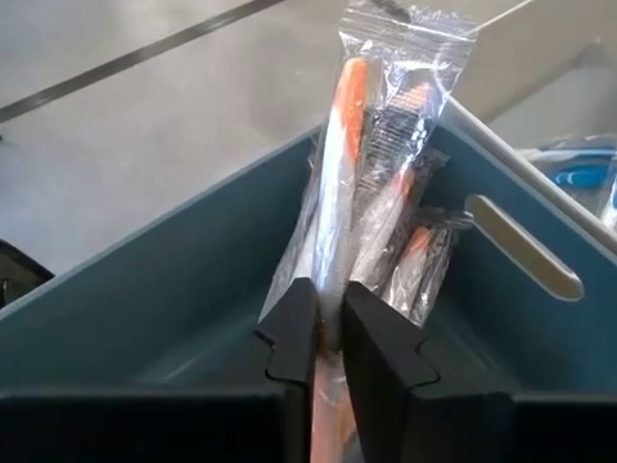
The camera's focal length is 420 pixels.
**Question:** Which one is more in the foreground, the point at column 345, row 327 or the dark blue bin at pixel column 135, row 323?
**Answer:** point at column 345, row 327

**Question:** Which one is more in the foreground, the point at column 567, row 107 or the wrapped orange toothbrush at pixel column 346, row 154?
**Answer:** wrapped orange toothbrush at pixel column 346, row 154

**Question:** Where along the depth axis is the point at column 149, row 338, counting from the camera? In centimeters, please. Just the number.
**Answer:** 16.9

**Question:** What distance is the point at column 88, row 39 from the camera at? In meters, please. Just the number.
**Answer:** 1.566

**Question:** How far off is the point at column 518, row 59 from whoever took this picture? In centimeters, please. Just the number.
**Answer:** 22.0

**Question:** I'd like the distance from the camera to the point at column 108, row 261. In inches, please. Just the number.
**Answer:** 5.4

